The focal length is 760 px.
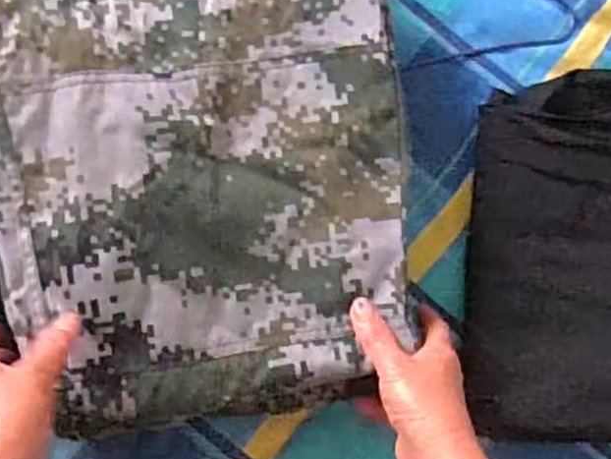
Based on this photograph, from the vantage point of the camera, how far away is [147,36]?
0.516m

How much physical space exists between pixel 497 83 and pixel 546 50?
55 mm

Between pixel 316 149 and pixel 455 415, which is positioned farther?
pixel 316 149

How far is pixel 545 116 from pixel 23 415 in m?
0.443

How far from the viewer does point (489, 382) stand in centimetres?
63.3

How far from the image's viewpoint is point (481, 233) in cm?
63.0

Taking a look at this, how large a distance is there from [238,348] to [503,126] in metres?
0.278

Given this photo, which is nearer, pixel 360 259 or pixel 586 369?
pixel 360 259

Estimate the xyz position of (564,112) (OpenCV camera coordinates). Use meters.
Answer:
(0.208, -0.095, 0.619)

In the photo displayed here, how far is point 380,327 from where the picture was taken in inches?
20.83

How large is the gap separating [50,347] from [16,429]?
5.6cm

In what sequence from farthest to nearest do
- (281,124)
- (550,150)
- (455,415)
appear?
1. (550,150)
2. (281,124)
3. (455,415)

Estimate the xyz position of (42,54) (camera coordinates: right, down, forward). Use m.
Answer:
(-0.175, -0.116, 0.494)

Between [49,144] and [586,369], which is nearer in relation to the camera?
[49,144]

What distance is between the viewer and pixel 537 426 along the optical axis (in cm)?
63.2

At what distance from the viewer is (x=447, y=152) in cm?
62.7

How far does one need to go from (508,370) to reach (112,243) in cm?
33.9

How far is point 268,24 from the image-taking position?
1.740 ft

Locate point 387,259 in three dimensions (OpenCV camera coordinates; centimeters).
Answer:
(5.7, 2.1, 53.6)

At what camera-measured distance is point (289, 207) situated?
53.4cm

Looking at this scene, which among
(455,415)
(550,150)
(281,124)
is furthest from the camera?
(550,150)

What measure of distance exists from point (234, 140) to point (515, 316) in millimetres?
277

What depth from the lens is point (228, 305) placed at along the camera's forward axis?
523mm
